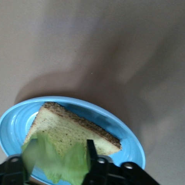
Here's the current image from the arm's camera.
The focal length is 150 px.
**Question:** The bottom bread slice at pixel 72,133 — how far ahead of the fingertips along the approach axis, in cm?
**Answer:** 1.9 centimeters.

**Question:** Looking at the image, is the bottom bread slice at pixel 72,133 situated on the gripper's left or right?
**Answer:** Right.

